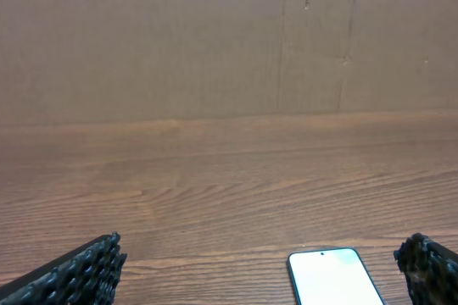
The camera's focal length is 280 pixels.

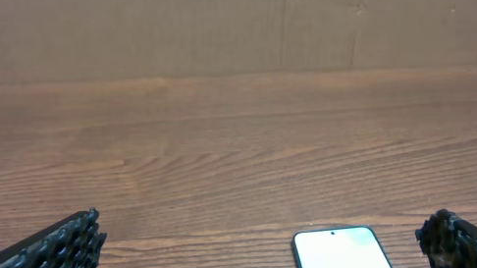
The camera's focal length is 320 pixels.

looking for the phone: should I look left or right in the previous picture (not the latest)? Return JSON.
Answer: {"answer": "right"}
